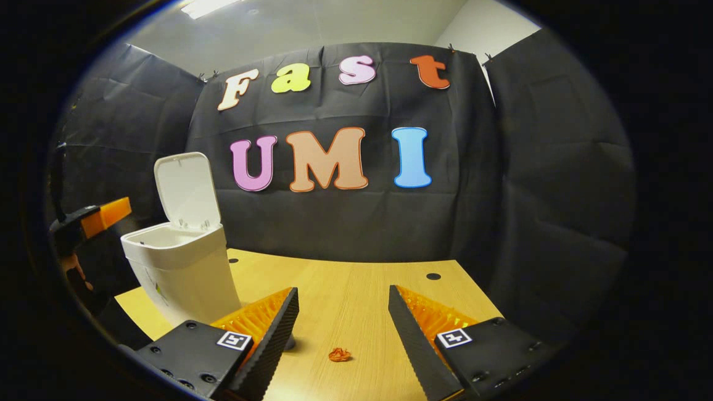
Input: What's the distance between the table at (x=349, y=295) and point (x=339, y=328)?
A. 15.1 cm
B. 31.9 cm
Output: A. 15.1 cm
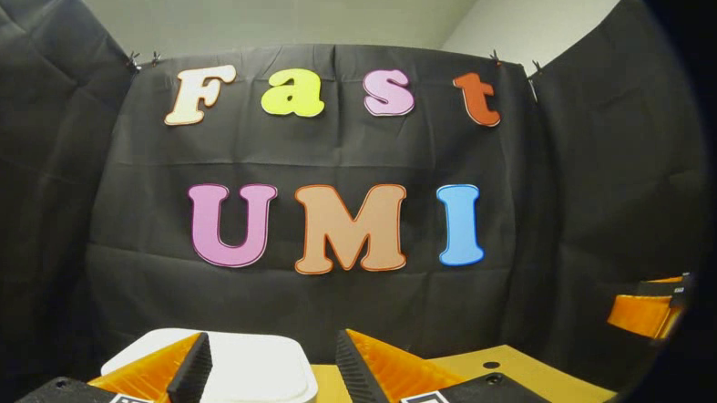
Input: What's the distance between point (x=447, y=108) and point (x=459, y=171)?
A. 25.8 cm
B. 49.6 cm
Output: A. 25.8 cm
